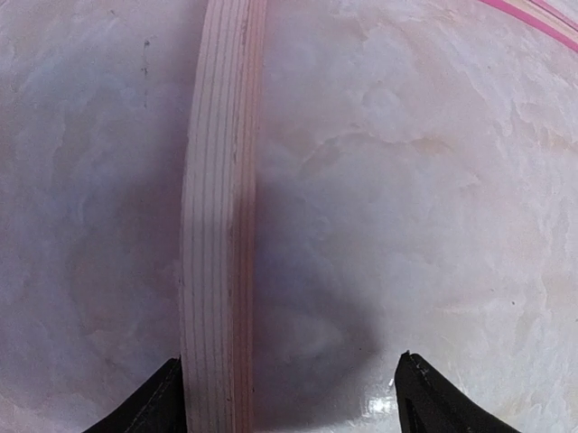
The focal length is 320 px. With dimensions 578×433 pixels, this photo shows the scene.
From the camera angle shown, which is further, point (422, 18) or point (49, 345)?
point (422, 18)

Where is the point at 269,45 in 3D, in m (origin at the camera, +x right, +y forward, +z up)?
(-0.008, 0.109, 0.065)

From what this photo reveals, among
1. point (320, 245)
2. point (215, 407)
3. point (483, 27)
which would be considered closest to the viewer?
point (215, 407)

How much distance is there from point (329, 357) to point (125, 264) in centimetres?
7.7

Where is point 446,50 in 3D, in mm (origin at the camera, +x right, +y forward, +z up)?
(72, 121, 77)

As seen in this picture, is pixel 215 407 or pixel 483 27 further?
pixel 483 27

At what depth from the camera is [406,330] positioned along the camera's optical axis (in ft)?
0.35

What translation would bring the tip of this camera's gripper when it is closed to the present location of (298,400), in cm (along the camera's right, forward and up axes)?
(0.2, 0.7, -1.5)

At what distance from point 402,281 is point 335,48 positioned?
0.304ft

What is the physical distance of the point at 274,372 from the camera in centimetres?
10.1

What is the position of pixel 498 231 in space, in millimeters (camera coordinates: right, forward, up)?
(90, 117, -6)

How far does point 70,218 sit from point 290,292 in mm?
82

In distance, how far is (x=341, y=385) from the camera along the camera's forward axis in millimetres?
104

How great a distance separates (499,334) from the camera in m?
0.11

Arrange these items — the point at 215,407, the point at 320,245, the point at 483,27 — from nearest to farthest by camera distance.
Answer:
the point at 215,407 → the point at 320,245 → the point at 483,27

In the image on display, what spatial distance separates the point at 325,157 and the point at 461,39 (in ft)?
0.32

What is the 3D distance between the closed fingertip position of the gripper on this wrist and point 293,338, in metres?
0.01

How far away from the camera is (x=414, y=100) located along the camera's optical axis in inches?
4.55

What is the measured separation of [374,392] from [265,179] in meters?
0.09

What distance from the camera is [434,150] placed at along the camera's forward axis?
4.53 inches

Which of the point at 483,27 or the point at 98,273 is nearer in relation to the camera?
the point at 98,273

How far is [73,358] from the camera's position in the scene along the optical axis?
0.299 ft

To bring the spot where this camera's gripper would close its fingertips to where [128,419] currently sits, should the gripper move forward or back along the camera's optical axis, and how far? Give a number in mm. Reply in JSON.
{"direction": "back", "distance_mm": 37}

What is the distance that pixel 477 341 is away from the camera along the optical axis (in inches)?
4.41

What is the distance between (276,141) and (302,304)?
0.183 feet

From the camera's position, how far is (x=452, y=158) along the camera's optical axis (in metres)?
0.12

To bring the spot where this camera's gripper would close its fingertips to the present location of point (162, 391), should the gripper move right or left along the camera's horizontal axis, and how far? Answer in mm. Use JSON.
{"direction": "left", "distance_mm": 36}
